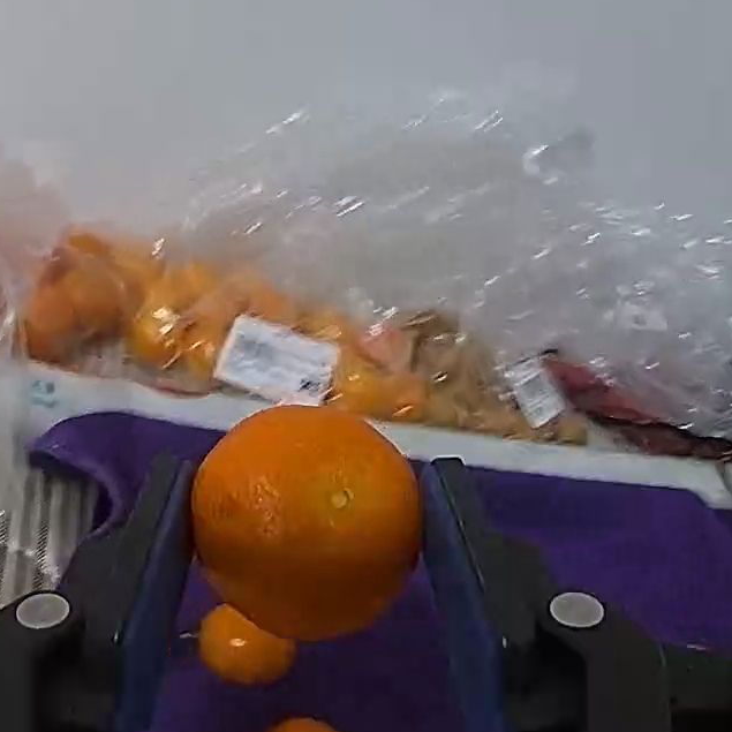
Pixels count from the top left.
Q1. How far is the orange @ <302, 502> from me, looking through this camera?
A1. 10.5 centimetres

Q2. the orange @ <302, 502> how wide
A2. 3.9 centimetres

